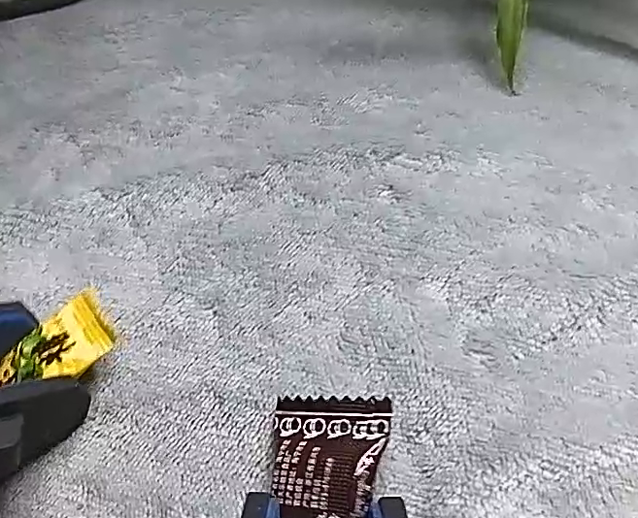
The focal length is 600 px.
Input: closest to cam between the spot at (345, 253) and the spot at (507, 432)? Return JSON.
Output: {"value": "spot at (507, 432)"}
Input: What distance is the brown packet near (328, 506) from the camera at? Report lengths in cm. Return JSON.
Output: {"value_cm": 11.4}
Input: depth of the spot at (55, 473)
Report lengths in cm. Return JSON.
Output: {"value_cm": 13.6}
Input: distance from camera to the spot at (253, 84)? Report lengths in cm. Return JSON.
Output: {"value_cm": 20.5}
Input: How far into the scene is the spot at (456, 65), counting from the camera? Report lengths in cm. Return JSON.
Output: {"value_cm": 20.1}
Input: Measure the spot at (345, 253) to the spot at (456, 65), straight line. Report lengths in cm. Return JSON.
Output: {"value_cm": 8.8}
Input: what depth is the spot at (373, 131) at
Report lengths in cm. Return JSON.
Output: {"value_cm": 18.6}
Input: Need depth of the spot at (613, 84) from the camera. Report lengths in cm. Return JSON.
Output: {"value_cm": 19.1}
